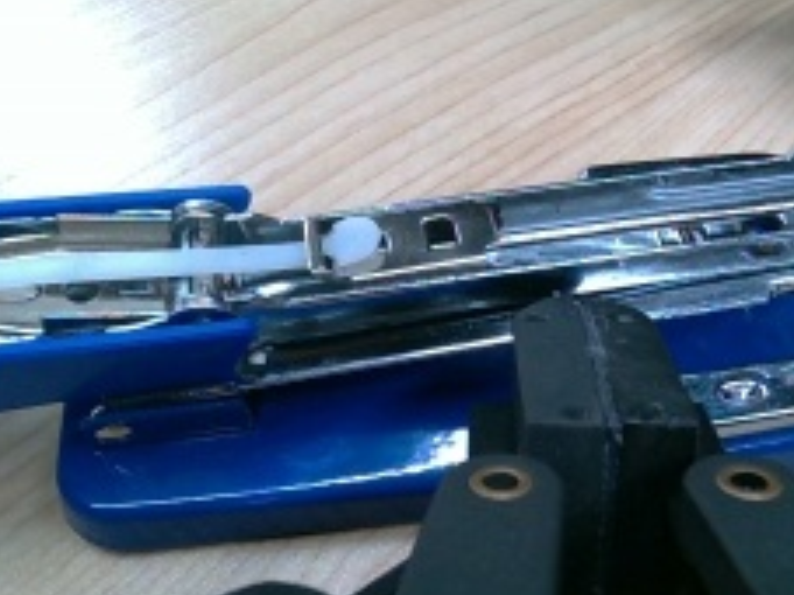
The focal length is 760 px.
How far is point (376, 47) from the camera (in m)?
0.176
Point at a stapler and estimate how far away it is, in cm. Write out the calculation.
Location: (267, 355)
Edges: (350, 211), (381, 524)
Size in pixels = √((381 − 350)² + (524 − 211)²) = 315 px
Actual size ≈ 4.4 cm
Depth = focal length × actual size ÷ size in pixels = 760 × 4.4 ÷ 315 = 10.6 cm
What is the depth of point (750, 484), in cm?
7.2
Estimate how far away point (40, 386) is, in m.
0.091
